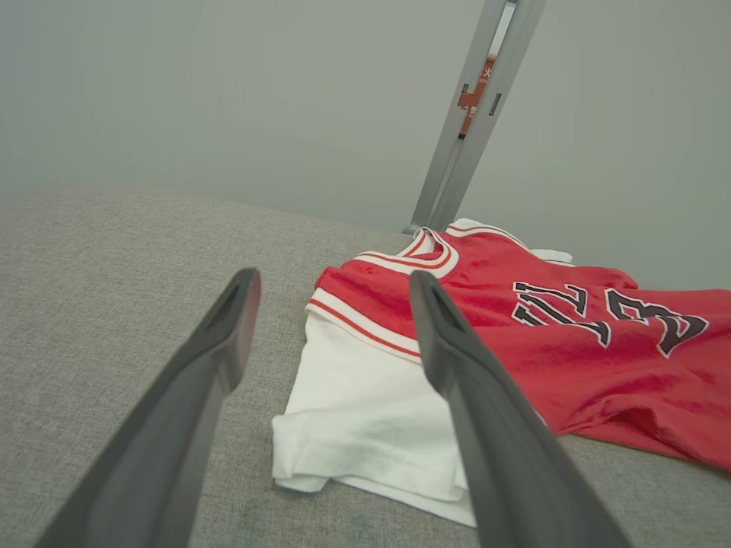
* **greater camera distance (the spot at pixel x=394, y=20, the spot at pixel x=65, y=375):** the spot at pixel x=394, y=20
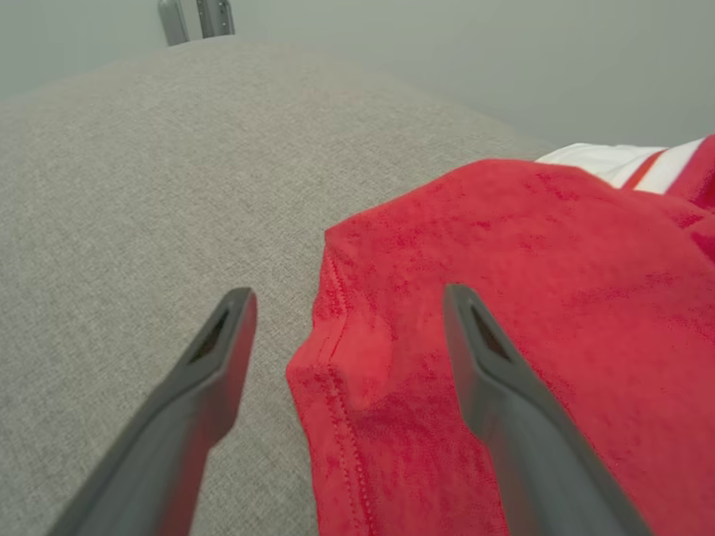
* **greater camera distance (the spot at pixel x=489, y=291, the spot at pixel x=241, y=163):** the spot at pixel x=241, y=163
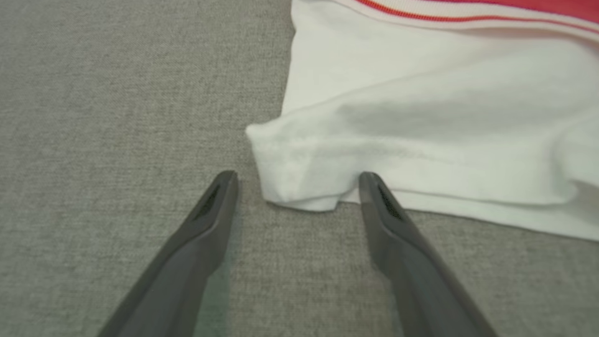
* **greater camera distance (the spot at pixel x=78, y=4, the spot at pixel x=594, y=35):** the spot at pixel x=78, y=4
